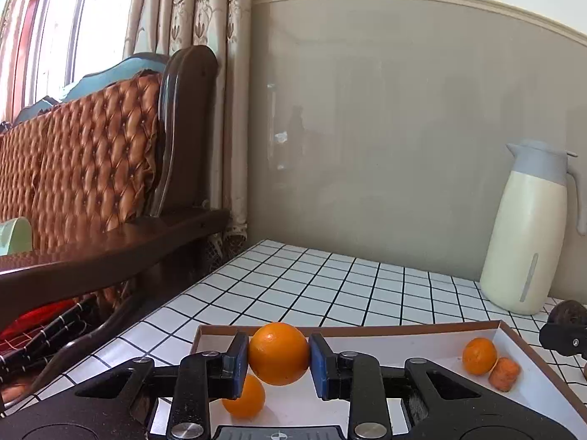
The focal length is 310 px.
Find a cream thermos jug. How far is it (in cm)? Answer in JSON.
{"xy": [529, 230], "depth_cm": 35.3}
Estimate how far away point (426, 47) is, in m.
0.430
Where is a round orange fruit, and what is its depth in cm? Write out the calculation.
Pixel: (278, 356)
Opposite edges: (278, 322), (278, 385)
Size in the image = 385 − 322 = 63 px
True size ≈ 2.9 cm
Depth = focal length × true size / size in the image = 310 × 2.9 / 63 = 14.3 cm
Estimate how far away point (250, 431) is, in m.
0.061
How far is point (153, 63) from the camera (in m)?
0.528
